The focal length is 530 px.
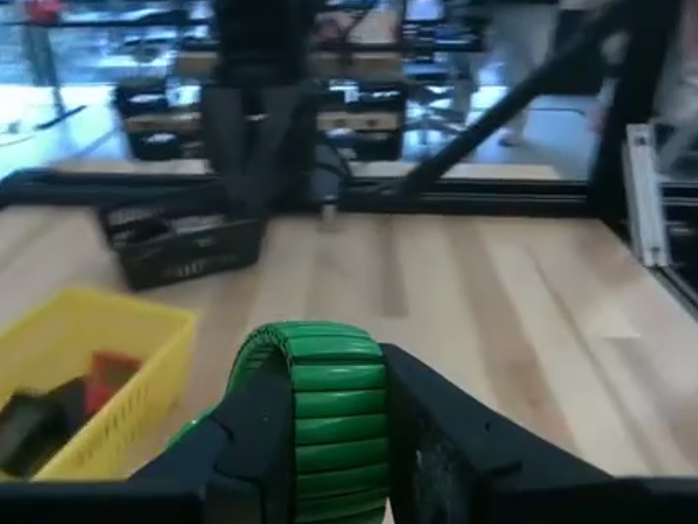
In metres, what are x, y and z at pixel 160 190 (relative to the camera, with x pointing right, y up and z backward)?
(-0.244, 0.093, -0.668)

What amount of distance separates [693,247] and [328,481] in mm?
683

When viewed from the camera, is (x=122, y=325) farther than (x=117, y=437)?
Yes

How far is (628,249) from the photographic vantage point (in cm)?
57.6

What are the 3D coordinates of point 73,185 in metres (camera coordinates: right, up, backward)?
(-0.364, 0.101, -0.667)

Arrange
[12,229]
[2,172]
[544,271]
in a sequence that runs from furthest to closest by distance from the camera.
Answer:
[2,172] > [12,229] > [544,271]

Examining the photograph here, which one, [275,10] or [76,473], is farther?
[275,10]

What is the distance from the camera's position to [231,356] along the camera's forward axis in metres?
0.396

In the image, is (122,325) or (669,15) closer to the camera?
(122,325)

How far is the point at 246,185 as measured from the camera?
0.948ft

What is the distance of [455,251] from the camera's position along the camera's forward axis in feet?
1.841

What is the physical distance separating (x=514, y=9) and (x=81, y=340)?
259.7 centimetres

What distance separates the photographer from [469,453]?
64 mm

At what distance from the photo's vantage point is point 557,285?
0.507 m

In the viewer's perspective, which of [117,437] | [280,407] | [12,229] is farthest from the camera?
[12,229]

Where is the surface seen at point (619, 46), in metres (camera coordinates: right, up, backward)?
(0.264, 0.211, -0.560)

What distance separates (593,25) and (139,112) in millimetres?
446

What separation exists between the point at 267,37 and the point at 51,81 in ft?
15.499

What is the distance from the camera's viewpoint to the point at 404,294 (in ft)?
1.594

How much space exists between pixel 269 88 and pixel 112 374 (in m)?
0.208

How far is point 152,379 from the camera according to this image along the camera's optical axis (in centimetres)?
30.5

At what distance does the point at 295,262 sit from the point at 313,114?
22.4 centimetres

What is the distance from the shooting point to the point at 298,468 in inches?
3.33
